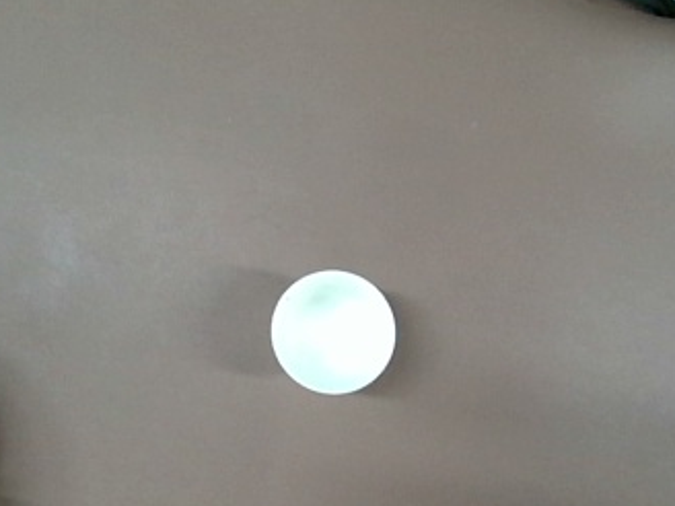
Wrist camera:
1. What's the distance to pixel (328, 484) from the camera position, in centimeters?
57
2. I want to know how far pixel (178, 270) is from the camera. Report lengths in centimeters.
58
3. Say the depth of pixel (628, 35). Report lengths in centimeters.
60
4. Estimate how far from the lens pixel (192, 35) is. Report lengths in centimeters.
59
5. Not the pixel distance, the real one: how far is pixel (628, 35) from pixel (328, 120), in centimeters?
23
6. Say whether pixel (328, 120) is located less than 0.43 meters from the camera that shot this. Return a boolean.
False
